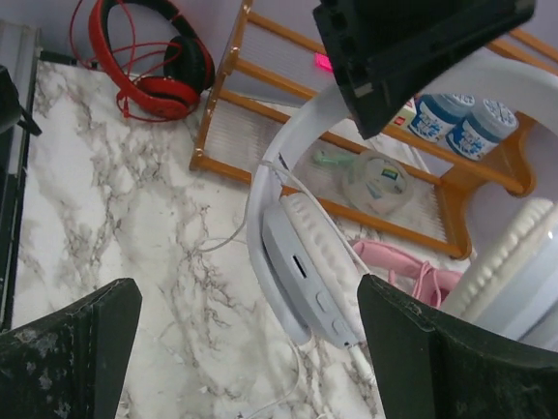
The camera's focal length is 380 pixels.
Sweeping a sheet leftward across the whole view, which ends up covered first: the pink headphones located at x=434, y=284 or the white headphones located at x=308, y=273? -> the pink headphones
On a slide of this picture viewed from its printed side, which way from the pink headphones located at x=434, y=284 is the white headphones located at x=308, y=273, right or left? -> left
Suppose a lens blur is added that grows stronger with distance from the camera. Which of the pink headphones located at x=434, y=284 or the ear cup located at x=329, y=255 would be more blurred? -> the pink headphones
